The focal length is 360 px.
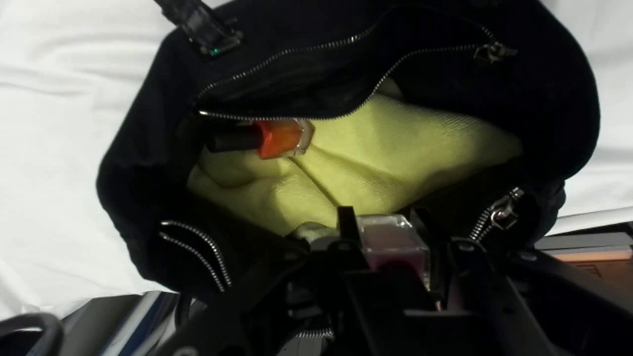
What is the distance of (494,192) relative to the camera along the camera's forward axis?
0.668 ft

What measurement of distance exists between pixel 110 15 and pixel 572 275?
328 mm

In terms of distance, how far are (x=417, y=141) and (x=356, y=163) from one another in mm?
49

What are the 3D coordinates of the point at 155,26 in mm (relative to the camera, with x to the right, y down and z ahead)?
(-125, -118, 278)

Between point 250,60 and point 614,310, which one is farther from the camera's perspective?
point 250,60

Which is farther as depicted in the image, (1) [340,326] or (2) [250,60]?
(2) [250,60]

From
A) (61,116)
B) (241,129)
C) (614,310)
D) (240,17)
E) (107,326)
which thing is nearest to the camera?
(614,310)

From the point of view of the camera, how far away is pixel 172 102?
191 mm

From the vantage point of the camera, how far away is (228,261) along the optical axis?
0.216 m

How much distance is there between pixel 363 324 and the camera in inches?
3.24

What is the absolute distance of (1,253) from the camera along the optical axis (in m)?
0.514

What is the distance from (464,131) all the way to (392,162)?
55mm

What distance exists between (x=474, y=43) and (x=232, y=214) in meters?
0.205

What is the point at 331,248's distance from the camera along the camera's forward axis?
127 millimetres

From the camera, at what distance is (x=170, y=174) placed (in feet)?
0.718

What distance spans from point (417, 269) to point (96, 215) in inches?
16.26

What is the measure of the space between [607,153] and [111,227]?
1.674 feet

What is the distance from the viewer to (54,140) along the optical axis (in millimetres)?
362

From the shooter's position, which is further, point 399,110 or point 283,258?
point 399,110

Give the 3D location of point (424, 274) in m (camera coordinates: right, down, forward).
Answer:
(0.041, 0.036, 0.140)

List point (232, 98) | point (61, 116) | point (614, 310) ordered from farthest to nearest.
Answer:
1. point (61, 116)
2. point (232, 98)
3. point (614, 310)

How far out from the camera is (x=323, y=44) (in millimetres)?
203

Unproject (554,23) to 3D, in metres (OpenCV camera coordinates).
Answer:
(0.108, -0.071, 0.166)
